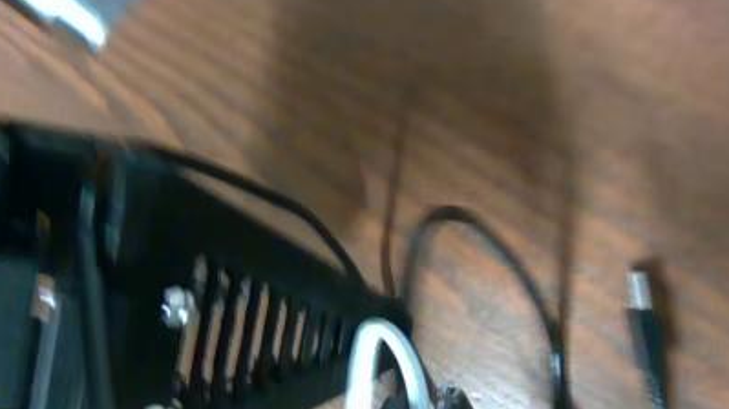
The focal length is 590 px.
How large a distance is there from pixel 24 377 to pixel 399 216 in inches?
6.36

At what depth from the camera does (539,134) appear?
225 millimetres

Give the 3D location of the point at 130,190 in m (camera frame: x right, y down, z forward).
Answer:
(-0.036, -0.002, 0.095)

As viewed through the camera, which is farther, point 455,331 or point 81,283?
point 455,331

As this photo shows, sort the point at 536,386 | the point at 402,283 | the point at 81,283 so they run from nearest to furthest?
the point at 81,283, the point at 536,386, the point at 402,283

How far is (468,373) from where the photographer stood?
0.716 ft

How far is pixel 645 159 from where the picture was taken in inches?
8.11

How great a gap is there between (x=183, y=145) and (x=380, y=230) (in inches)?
4.63

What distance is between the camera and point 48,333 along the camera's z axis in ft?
0.320

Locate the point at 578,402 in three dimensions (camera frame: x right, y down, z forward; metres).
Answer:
(0.076, 0.070, 0.199)

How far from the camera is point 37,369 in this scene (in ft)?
0.323

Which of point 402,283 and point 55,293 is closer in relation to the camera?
point 55,293

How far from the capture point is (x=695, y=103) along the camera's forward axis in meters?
0.202

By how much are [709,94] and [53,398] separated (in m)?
0.212

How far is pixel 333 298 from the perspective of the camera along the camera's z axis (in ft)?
0.404

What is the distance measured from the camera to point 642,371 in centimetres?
19.2

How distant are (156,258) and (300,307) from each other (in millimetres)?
31

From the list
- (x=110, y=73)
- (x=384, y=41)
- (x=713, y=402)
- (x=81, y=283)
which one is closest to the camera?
(x=81, y=283)

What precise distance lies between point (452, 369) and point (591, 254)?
0.068 m

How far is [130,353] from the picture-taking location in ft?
0.319

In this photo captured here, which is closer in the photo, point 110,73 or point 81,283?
point 81,283

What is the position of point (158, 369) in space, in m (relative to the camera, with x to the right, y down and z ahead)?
(-0.034, 0.028, 0.101)

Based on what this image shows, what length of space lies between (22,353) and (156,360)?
0.021 meters
